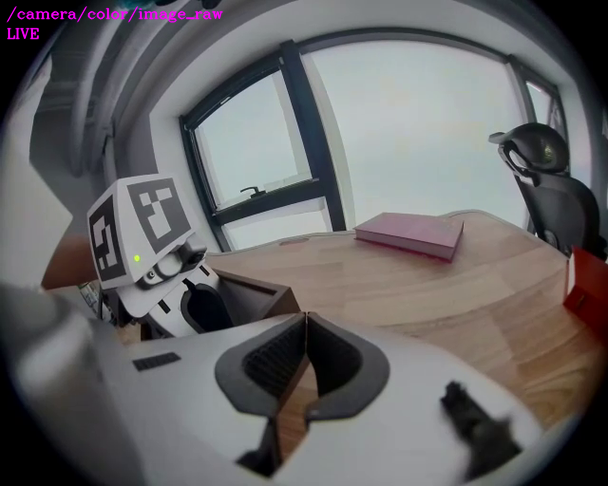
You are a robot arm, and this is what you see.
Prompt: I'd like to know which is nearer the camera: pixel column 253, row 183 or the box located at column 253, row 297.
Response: box located at column 253, row 297

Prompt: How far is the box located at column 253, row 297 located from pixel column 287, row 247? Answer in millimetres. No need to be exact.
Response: 342

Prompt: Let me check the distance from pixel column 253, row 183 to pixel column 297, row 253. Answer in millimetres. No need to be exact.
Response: 721

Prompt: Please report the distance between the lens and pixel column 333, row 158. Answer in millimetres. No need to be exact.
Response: 651

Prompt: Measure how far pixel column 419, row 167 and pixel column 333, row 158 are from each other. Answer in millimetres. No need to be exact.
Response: 482

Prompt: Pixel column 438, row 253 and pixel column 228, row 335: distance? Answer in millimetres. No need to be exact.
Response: 314

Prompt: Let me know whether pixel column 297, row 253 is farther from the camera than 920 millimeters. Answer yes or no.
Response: No.

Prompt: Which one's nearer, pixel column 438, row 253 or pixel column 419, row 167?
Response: pixel column 438, row 253

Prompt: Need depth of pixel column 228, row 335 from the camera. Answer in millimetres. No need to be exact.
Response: 60

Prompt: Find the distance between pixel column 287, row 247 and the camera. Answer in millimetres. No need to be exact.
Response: 474

